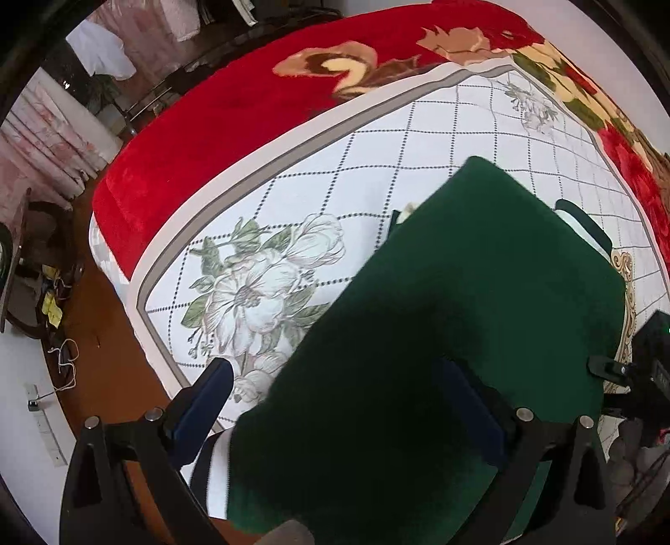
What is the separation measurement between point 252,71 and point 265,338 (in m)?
0.433

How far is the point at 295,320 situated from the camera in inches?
8.91

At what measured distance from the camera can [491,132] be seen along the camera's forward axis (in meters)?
0.260

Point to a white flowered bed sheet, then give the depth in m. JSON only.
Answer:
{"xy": [272, 273], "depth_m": 0.236}

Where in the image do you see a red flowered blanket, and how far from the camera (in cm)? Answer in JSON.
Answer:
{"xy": [230, 125], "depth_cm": 29.0}

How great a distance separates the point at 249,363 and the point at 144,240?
0.214 meters

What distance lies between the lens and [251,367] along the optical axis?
22.3 cm

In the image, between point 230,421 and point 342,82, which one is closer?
point 230,421

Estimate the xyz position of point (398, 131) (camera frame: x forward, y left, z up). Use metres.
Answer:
(0.262, -0.076, 0.177)

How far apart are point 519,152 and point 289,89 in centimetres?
33.8

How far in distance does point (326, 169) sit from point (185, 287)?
0.641 feet

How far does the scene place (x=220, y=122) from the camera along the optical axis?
0.294 m

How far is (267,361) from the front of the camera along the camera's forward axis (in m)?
0.222

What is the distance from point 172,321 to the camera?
24.0 centimetres

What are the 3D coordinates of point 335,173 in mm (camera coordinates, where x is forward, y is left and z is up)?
(251, -2, 111)

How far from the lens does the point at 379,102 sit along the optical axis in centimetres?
27.4

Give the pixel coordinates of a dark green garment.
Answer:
(481, 293)

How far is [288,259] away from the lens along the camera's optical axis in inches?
9.32
